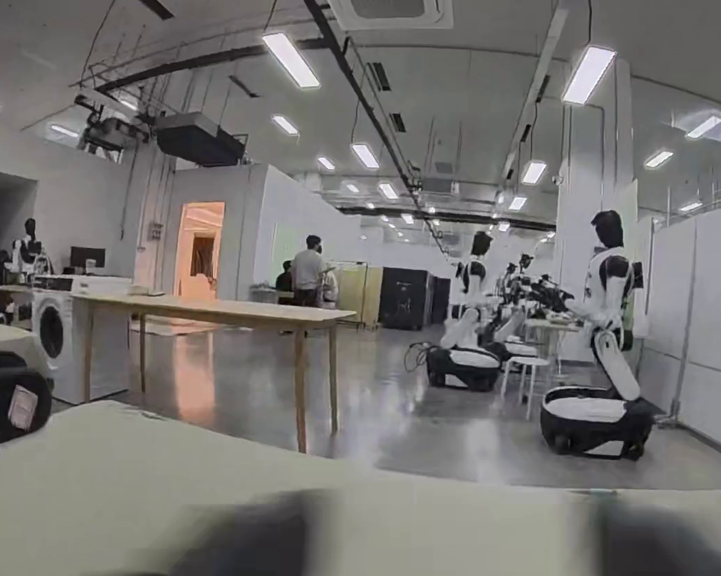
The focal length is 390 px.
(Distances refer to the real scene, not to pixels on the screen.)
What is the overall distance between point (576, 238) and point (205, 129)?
20.646 feet

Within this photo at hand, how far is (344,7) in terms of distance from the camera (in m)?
2.895

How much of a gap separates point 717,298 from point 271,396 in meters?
3.629

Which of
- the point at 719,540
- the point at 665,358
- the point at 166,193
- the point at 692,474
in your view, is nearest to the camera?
the point at 719,540

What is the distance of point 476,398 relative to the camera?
10.820ft

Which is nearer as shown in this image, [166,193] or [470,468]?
[470,468]

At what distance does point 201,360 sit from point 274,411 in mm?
1946

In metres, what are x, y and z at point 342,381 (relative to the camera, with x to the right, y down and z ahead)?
(-0.195, 0.914, 3.817)

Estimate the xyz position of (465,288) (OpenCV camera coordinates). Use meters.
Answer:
(0.995, -0.004, 3.642)

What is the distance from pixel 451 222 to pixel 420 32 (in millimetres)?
4131

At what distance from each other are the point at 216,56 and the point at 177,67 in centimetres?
65.6

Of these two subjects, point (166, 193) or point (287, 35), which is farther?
point (166, 193)

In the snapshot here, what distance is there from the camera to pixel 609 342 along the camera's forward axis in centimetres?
200.4

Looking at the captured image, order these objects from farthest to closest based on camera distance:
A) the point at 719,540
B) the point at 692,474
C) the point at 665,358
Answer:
the point at 665,358
the point at 692,474
the point at 719,540

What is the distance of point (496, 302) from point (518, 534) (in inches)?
123.10

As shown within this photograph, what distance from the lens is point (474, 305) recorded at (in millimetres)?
3572

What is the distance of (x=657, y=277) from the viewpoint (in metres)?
2.967

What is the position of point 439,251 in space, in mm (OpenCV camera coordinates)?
(1645, -797, 8176)

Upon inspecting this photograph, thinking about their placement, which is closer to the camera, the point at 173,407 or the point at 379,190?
the point at 173,407

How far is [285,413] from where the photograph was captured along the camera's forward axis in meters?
2.784

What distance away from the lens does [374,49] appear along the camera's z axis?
6374 millimetres

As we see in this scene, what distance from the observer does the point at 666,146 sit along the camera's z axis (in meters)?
6.040

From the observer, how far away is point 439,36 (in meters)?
5.668
